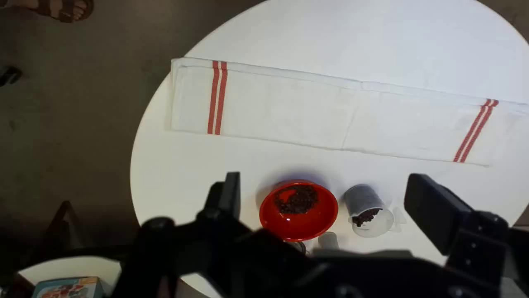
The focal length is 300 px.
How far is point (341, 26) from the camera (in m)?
0.498
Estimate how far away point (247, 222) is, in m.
0.713
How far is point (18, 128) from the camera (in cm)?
140.7
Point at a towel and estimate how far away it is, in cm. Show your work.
Location: (239, 100)
Edge pixels: (174, 93), (508, 133)
Size in pixels = √((508 - 174)² + (133 - 93)²) = 336 px
True size ≈ 65.9 cm
Depth = focal length · true size / size in pixels = 300 · 65.9 / 336 = 58.8 cm
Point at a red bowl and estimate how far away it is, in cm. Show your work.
Location: (294, 227)
Edge pixels: (270, 192), (327, 228)
Size in pixels = √((327 - 270)² + (228 - 192)²) = 67 px
True size ≈ 15.4 cm
Depth = focal length · true size / size in pixels = 300 · 15.4 / 67 = 69.0 cm
